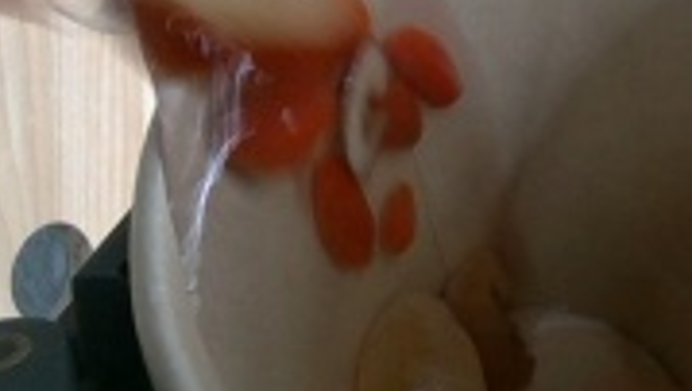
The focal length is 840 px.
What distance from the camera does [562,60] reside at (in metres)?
0.11

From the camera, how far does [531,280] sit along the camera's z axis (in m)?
0.14

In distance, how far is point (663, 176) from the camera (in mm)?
113

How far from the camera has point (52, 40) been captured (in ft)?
1.36

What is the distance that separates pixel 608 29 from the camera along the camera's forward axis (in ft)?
0.34

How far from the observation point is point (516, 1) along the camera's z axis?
0.10m

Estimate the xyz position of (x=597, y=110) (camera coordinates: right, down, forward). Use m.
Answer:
(0.036, -0.012, 0.115)

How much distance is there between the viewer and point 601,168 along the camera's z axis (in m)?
0.12

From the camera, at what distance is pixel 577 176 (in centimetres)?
12.4

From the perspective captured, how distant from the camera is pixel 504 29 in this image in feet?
0.35

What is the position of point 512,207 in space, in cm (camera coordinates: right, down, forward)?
(2.6, 0.2, 13.1)
